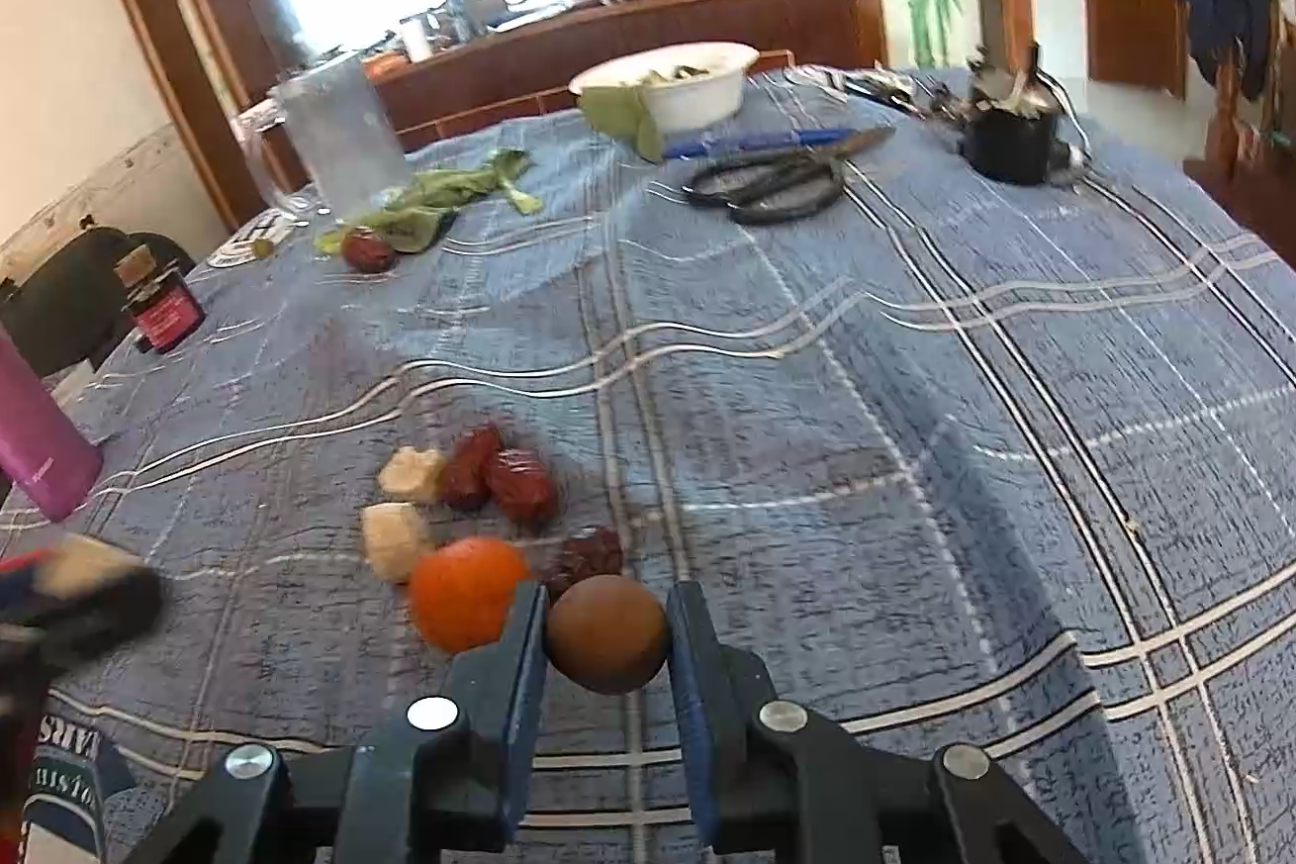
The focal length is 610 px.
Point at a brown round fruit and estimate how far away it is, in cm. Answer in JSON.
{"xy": [606, 633], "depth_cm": 10.6}
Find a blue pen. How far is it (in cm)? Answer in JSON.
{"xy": [710, 146], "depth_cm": 37.7}
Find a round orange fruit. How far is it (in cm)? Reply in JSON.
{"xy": [458, 593], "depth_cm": 14.5}
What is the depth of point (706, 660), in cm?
9.3
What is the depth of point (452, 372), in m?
0.237
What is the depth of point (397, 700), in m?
0.152
